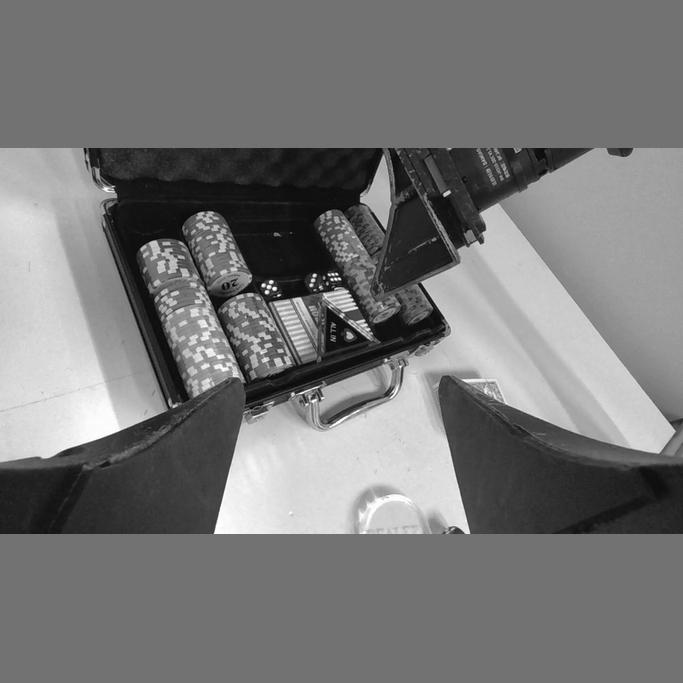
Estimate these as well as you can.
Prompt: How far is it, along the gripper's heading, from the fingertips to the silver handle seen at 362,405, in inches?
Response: Still 3.2 inches.

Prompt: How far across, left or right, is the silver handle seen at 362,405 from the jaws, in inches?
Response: Approximately 0.8 inches right.

